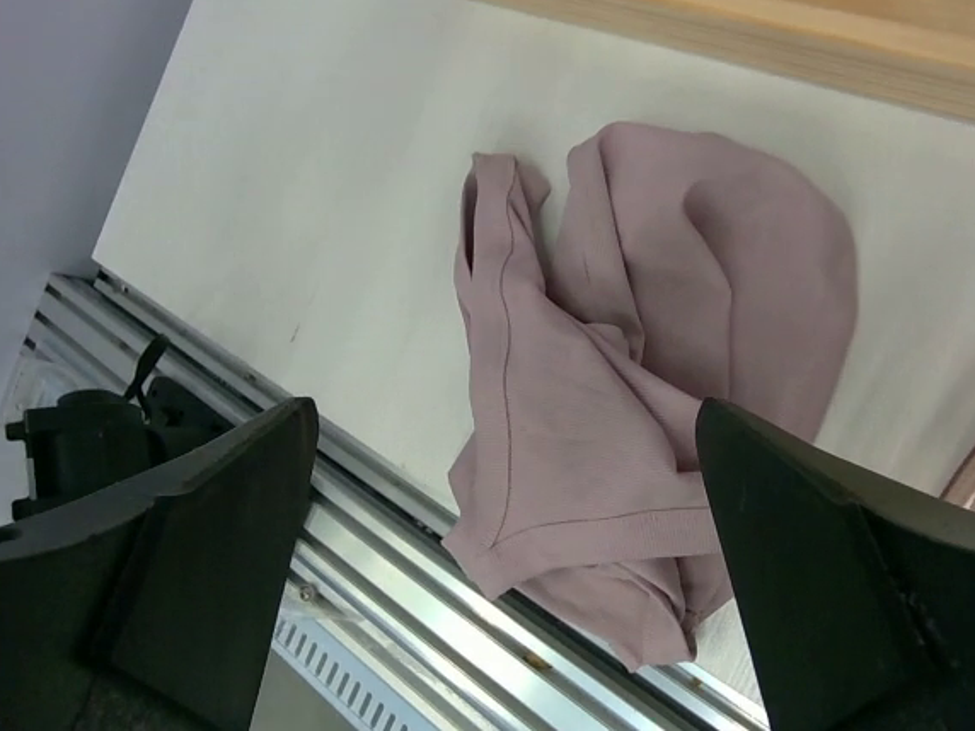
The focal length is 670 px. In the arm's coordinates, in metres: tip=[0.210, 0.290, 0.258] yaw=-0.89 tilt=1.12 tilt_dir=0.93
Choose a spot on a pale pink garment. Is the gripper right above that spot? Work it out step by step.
Pale pink garment: pixel (698, 280)
Going straight down, the gripper lands at: (718, 436)
Gap right in the picture ~ 0.000 m
Gap up in the picture ~ 0.082 m
Picture right, in the arm's axes = (cos(yaw), sin(yaw)) = (cos(-0.89), sin(-0.89)) = (0.629, -0.777)
Picture up, in the arm's axes = (-sin(yaw), cos(yaw)) = (0.777, 0.629)
Move = gap right * picture right + gap up * picture up = 0.000 * (0.629, -0.777) + 0.082 * (0.777, 0.629) = (0.064, 0.052) m
Goal = tip + move = (0.210, 0.290) + (0.064, 0.052) = (0.274, 0.342) m
Distance to move = sqrt(0.064**2 + 0.052**2) = 0.082 m
Lined up (within 0.02 m)? 0.082 >= 0.02, so no
